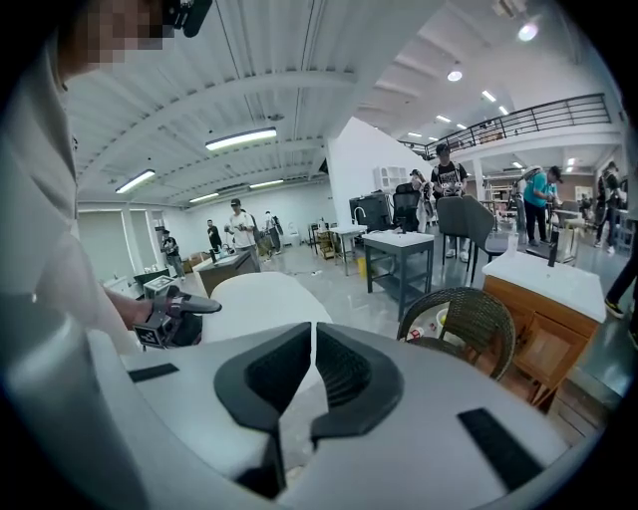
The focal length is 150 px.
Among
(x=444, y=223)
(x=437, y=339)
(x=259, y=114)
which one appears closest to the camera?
(x=437, y=339)

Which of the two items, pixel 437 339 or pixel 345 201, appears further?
pixel 345 201

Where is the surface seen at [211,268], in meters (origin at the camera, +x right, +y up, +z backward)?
(-1.225, -0.213, -1.533)

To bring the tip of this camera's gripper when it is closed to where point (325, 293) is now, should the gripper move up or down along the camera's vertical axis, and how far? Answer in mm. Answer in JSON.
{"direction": "down", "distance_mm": 580}

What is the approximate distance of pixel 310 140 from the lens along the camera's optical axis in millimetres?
3119

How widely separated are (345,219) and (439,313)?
8.507 ft

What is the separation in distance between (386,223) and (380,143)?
9.809 feet

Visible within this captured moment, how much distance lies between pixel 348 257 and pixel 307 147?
9.034 ft

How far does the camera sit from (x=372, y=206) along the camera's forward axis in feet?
9.105

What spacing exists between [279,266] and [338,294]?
7.131ft

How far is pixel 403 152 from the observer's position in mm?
3990

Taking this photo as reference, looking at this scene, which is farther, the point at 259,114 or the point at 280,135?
the point at 280,135

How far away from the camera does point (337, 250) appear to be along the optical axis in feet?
12.129

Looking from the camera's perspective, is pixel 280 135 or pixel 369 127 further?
pixel 369 127

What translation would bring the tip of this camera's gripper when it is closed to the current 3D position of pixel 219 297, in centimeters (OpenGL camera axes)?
(-23.8, -6.6, -22.4)

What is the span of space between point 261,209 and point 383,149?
14.592 ft

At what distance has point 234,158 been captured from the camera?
2.970m

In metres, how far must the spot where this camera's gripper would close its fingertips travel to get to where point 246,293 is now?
0.291

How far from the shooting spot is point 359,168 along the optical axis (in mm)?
3662

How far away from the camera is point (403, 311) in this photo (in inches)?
50.61

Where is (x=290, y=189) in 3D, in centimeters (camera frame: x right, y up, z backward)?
(-96.9, 217.2, -515.4)

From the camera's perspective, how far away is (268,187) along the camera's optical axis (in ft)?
16.595

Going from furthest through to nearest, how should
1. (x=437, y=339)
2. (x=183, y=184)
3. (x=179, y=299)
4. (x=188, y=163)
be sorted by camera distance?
(x=183, y=184), (x=188, y=163), (x=437, y=339), (x=179, y=299)

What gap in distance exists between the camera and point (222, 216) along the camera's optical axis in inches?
193.52

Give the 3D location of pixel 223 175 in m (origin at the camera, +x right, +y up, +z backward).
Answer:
(-2.945, 2.339, -4.010)

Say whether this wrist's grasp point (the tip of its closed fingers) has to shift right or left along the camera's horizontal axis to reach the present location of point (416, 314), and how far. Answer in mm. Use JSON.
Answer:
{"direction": "right", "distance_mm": 547}

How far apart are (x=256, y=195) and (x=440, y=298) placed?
18.533 ft
